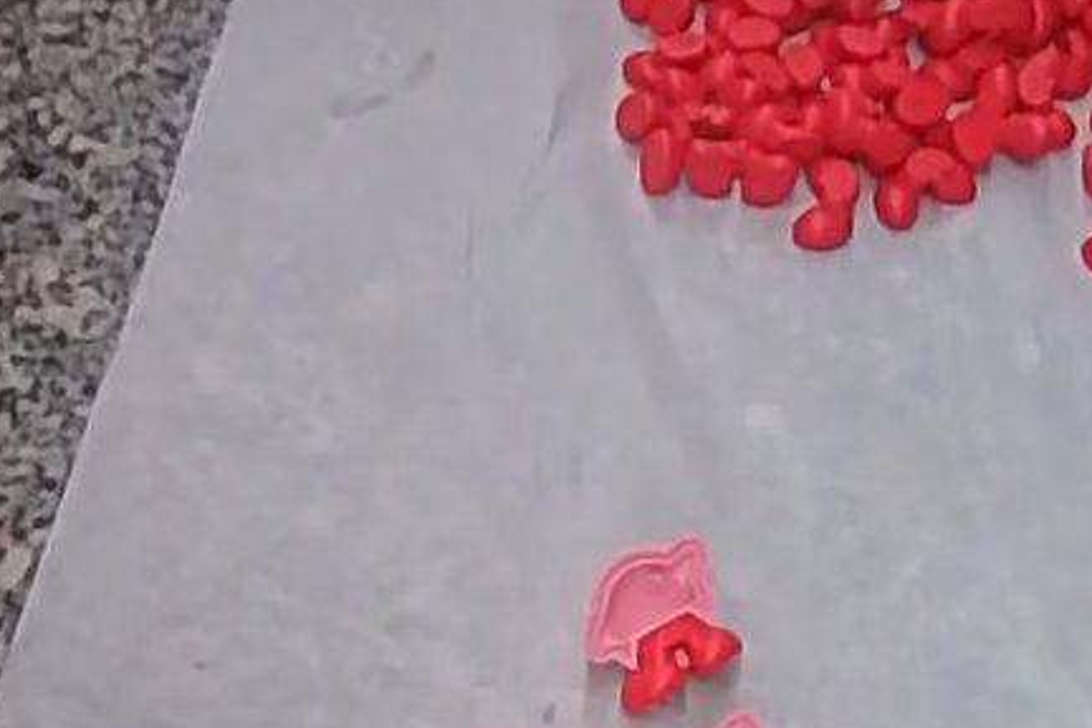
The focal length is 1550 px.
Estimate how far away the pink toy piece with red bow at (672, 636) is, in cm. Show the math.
Opposite edges: (621, 554), (674, 699)
Actual size ≈ 3.7 cm
Size in the image = √((674 - 621)² + (699 - 554)²) = 154 px
Distance = focal length × actual size / size in the image = 1550 × 3.7 / 154 = 37.2 cm
